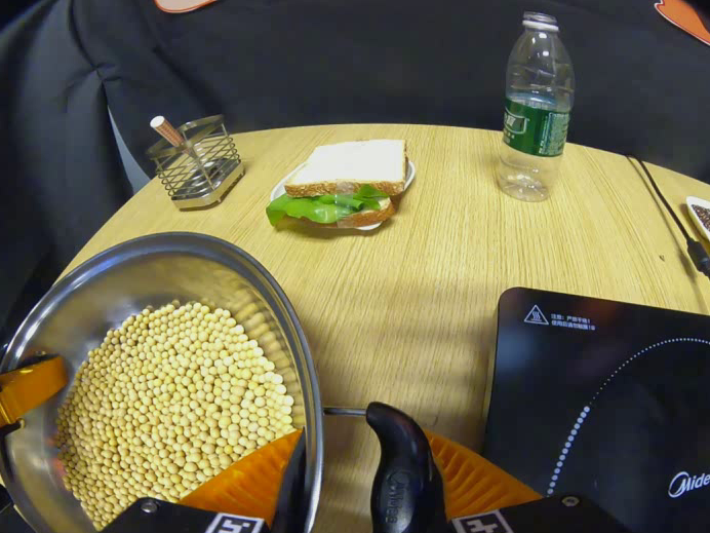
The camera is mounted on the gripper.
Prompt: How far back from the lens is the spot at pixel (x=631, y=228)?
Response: ~25 centimetres

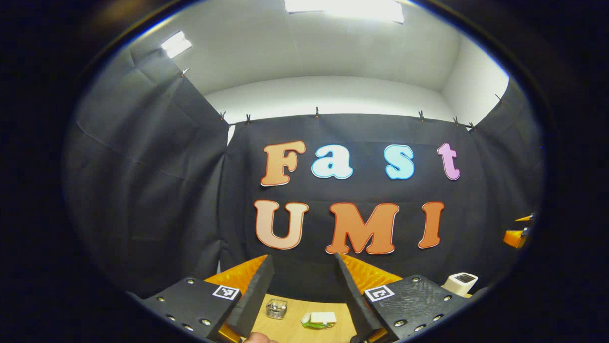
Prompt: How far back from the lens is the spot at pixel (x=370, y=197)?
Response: ~75 centimetres

